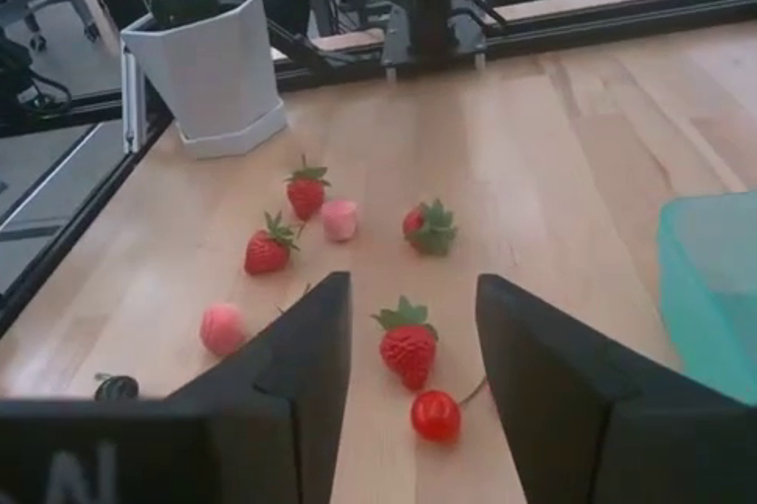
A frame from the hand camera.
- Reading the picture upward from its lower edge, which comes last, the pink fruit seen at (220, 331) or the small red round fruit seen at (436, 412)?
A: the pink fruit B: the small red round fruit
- A
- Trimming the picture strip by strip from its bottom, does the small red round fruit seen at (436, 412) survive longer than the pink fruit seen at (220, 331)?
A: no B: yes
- A
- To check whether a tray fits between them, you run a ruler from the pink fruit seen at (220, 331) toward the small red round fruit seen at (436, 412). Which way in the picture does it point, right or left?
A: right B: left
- A
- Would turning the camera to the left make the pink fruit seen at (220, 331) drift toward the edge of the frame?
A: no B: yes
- A
